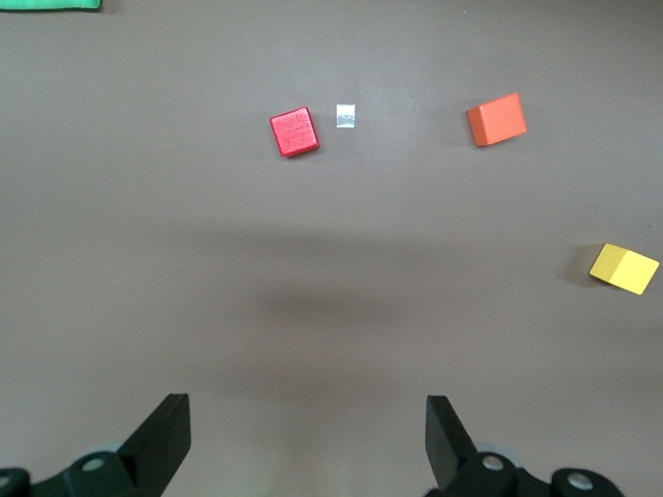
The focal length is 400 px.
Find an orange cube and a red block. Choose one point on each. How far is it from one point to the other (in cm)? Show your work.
Orange cube: pixel (495, 119), depth ≈ 48.9 cm
Red block: pixel (293, 128), depth ≈ 49.7 cm
Difference in the image plane ≈ 24.8 cm
Depth difference = 49.7 - 48.9 = 0.8 cm
Distance = √(difference in the image plane² + depth difference²) = √(24.8² + 0.8²) = 24.8 cm
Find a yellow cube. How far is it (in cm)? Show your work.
Location: (627, 269)
Opposite edges: (616, 286), (631, 251)
Size in the image = √((631 - 616)² + (286 - 251)²) = 38 px
Physical size ≈ 5.0 cm
Distance from the camera = focal length × physical size / size in the image = 400 × 5.0 / 38 = 52.6 cm
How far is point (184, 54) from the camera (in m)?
0.512
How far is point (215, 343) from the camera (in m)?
0.610
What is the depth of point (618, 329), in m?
0.599
